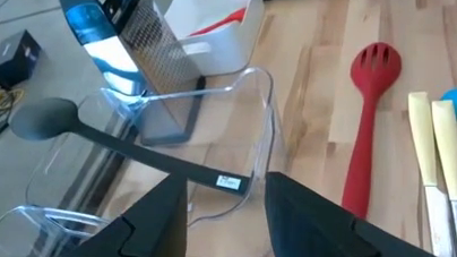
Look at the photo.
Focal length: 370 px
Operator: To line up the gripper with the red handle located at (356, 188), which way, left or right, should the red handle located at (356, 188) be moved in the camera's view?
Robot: left
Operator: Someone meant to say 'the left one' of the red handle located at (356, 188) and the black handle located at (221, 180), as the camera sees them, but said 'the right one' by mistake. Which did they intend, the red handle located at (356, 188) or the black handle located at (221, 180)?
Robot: the black handle
